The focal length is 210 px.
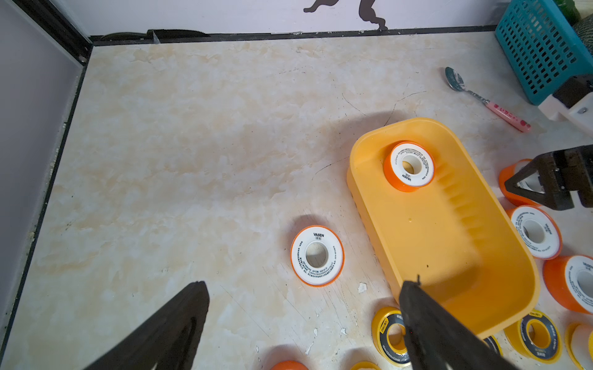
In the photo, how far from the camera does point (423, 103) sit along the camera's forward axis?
38.1 cm

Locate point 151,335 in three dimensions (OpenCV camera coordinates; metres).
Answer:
(-0.046, 0.046, 0.065)

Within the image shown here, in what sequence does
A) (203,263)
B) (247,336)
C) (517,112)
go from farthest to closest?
1. (517,112)
2. (203,263)
3. (247,336)

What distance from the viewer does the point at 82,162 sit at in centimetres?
32.2

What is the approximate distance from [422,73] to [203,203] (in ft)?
1.489

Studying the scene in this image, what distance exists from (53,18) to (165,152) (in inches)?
12.28

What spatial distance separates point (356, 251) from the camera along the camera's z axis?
0.294 m

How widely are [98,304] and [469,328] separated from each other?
0.441 meters

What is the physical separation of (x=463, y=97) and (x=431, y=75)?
71mm

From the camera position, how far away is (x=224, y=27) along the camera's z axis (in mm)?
432

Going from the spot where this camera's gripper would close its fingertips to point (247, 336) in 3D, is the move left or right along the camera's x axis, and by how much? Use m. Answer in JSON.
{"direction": "left", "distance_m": 0.064}

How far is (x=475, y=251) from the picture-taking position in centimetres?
29.0

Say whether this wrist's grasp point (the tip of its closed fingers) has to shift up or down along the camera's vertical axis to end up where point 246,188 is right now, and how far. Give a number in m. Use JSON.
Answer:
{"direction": "up", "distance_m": 0.036}

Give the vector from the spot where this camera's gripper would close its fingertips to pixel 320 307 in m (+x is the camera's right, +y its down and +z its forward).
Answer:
(0.029, 0.107, 0.175)

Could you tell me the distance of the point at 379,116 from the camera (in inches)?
14.49

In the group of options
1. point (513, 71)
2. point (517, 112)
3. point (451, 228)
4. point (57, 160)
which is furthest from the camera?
point (513, 71)

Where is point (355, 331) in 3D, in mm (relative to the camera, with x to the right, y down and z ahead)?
(71, 182, 262)

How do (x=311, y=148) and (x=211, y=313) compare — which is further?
(x=311, y=148)

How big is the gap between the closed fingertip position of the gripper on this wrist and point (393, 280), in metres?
0.190

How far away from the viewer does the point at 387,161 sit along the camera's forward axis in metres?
0.319

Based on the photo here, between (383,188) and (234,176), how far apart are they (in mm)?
230

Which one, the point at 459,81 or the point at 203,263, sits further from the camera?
the point at 459,81

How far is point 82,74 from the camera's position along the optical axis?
0.380 m

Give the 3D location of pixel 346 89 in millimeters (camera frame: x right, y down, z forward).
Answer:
(88, -154, 385)

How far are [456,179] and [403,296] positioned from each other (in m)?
0.275

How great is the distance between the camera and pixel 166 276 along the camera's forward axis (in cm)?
27.5

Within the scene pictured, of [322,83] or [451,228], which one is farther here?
[322,83]
